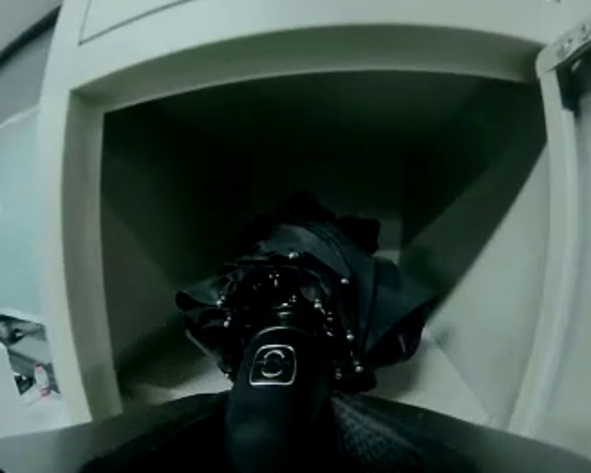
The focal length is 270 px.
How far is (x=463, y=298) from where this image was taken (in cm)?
21.7

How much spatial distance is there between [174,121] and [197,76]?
0.575ft

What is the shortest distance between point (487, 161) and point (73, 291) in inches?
11.74

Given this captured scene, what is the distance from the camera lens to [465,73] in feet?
0.387

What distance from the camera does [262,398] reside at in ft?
0.268

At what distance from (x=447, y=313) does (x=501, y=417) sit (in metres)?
0.132

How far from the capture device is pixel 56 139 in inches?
5.05

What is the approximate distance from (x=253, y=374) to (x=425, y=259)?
31.0 cm

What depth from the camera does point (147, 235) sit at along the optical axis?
23.8 cm

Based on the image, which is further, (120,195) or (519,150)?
(120,195)

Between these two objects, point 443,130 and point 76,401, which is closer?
point 76,401

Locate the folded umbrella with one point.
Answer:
(300, 286)

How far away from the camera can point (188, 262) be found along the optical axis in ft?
1.008

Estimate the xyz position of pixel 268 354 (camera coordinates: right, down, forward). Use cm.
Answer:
(-1.0, 4.3, 9.4)

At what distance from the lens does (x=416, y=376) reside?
0.661 feet

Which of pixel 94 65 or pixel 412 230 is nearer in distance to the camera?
pixel 94 65

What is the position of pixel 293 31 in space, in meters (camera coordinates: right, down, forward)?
(0.000, -0.092, 0.108)

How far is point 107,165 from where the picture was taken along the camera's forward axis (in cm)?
18.9
